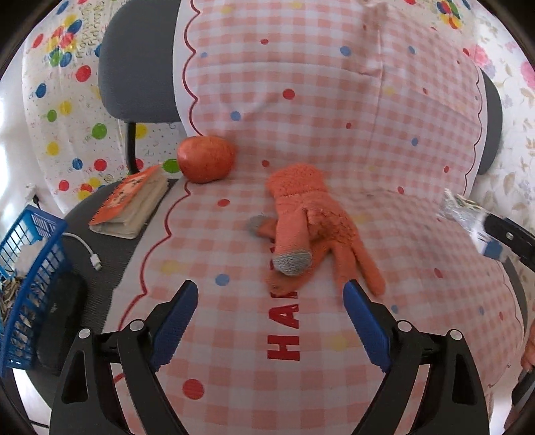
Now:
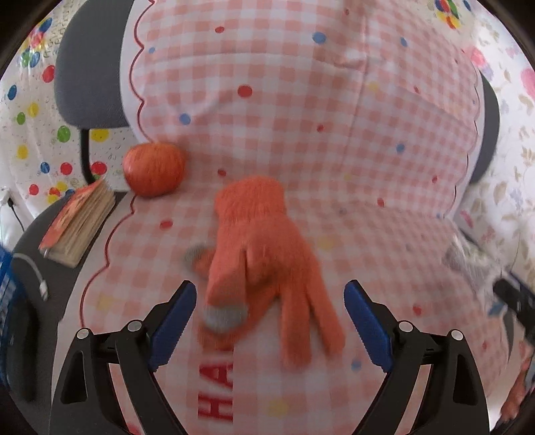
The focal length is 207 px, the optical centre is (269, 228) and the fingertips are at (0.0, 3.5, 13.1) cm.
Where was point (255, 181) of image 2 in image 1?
[301, 167]
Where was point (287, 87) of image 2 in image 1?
[322, 91]
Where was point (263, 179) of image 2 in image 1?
[306, 166]
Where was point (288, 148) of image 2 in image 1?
[323, 142]
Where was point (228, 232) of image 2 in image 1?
[286, 203]
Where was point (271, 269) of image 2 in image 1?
[324, 229]
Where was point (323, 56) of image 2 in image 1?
[349, 66]
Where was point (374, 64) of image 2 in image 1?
[389, 72]
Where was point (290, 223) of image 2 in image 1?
[332, 200]
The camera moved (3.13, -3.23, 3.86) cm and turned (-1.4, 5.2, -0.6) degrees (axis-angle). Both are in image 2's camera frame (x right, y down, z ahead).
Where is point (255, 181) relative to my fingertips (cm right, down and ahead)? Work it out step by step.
Match in image 1: (301, 167)
Lens distortion: small
Corrected for the turn = (301, 167) rotated by (1.4, -5.2, 0.6) degrees = (283, 162)
Disparity in x = 283 − 255 = 28 px
Pixels from centre = 283 − 269 = 14 px
Depth = (focal length × move right − pixels from centre × move ahead) ÷ disparity = (207 × 3.13 − 14 × 3.86) ÷ 28 = (647.91 − 54.04) ÷ 28 = 593.87 ÷ 28 = 21.2 cm
Right of the camera = (x − centre x) × depth ÷ focal length = (255 − 269) × 21.2 ÷ 207 = -1.4 cm
Down from the camera = (y − centre y) × depth ÷ focal length = (181 − 228) × 21.2 ÷ 207 = -4.8 cm
From the fingertips = (right, down, depth) − fingertips = (-1.4, -4.8, 21.2) − (0.0, 3.5, 13.1) = (-1.4, -8.3, 8.1) cm
Between the fingers? no
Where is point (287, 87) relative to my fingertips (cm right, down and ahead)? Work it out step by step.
Match in image 1: (322, 91)
Lens distortion: too large to triangulate
Depth ≈ 17.5 cm
Right of the camera ≈ 1.8 cm
Down from the camera ≈ -14.4 cm
From the fingertips = (right, down, depth) − fingertips = (1.8, -14.4, 17.5) − (0.0, 3.5, 13.1) = (1.8, -17.9, 4.4) cm
Between the fingers? no
